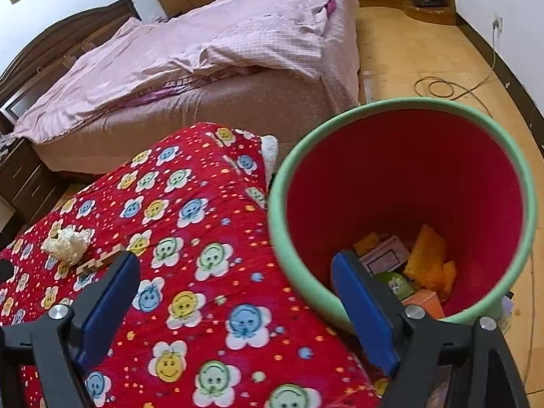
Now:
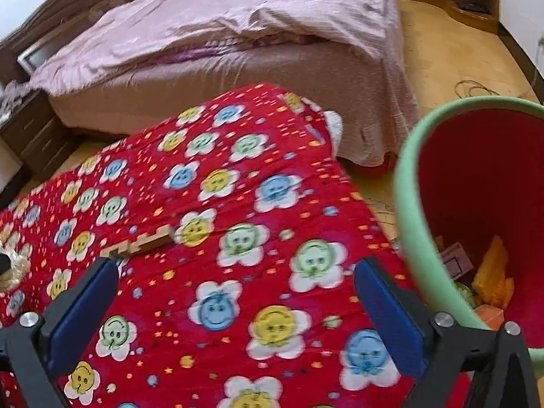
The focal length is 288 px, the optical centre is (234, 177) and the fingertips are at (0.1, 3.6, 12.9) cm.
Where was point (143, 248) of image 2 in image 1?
[104, 262]
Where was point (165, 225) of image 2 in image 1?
[118, 244]
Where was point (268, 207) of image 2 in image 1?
[185, 223]
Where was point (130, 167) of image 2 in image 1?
[97, 205]
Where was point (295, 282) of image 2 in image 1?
[198, 274]
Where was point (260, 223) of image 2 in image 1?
[179, 236]
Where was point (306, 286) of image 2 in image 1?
[205, 276]
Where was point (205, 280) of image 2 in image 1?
[142, 278]
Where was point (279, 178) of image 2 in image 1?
[194, 201]
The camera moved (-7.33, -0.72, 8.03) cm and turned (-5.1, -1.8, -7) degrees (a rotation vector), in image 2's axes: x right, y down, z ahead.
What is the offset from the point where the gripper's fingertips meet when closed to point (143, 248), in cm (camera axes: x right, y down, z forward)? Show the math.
Match in image 1: (104, 262)
Lens distortion: too large to triangulate
Depth ≈ 23.3 cm
Right of the camera ≈ -7.9 cm
Down from the camera ≈ 6.1 cm
From the fingertips = (right, down, depth) - fingertips = (-7.9, 6.1, 23.3) - (0.1, 3.6, 12.9) = (-8.0, 2.5, 10.4) cm
Between the fingers? no
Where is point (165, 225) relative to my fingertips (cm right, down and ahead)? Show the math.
Match in image 1: (118, 244)
Lens distortion: too large to triangulate
Depth ≈ 23.5 cm
Right of the camera ≈ -5.8 cm
Down from the camera ≈ 4.1 cm
From the fingertips = (right, down, depth) - fingertips = (-5.8, 4.1, 23.5) - (0.1, 3.6, 12.9) = (-5.9, 0.5, 10.6) cm
Between the fingers? no
